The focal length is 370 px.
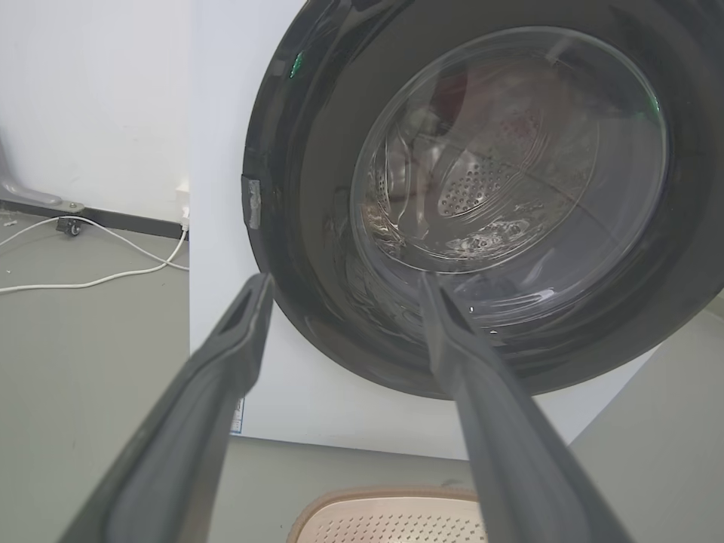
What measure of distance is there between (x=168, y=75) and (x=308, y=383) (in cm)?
78.9

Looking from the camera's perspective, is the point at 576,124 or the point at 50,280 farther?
the point at 50,280

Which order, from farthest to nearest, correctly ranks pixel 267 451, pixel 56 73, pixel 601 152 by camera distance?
pixel 56 73, pixel 267 451, pixel 601 152

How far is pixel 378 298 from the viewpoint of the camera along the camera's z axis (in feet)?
1.402

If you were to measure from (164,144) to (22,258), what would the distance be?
17.99 inches

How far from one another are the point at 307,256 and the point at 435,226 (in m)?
0.163

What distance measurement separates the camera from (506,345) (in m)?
0.448

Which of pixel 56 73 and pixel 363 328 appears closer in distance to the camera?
pixel 363 328

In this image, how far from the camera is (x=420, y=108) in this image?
13.97 inches

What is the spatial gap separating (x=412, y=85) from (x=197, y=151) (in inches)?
8.02

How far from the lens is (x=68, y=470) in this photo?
1.720ft

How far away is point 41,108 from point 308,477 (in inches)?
41.63

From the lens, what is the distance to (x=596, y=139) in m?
0.373

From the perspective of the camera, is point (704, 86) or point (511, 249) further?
point (511, 249)

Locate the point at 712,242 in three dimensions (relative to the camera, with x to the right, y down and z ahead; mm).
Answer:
(352, -29, 364)

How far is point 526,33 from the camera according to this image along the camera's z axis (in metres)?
0.295

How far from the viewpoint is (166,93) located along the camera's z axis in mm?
856

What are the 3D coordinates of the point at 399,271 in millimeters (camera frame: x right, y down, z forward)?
(44, 0, 442)

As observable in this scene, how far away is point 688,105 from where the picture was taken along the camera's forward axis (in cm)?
31.0

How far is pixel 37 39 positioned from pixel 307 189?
92.9 centimetres

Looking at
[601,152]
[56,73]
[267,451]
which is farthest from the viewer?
[56,73]

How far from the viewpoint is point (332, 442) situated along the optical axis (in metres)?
0.609

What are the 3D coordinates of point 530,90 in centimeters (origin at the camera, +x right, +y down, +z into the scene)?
(16.1, -17.4, 34.8)
